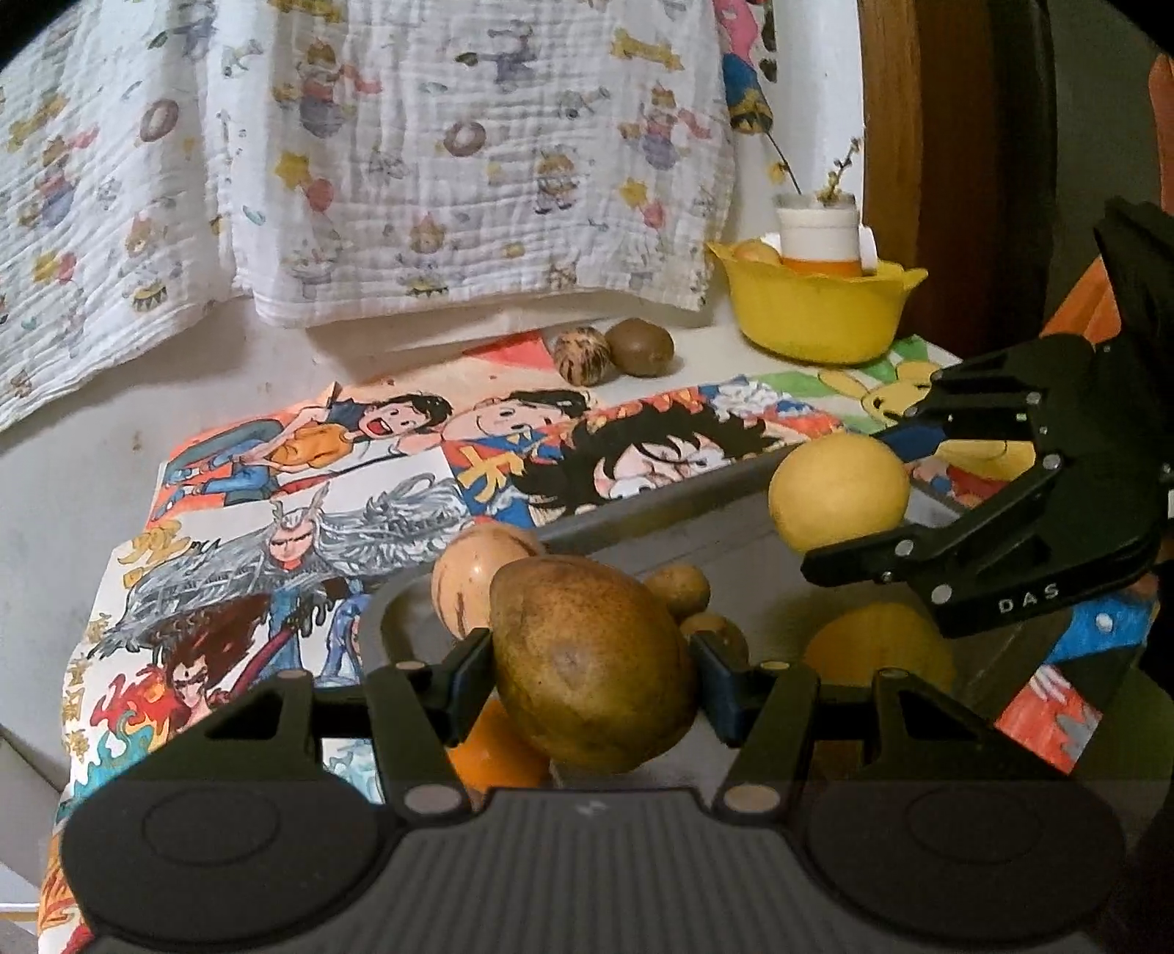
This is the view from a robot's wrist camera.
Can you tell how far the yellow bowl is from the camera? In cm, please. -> 43.3 centimetres
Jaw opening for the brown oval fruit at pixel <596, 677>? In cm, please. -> 4.9 centimetres
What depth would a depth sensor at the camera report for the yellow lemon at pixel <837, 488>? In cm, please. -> 19.4 centimetres
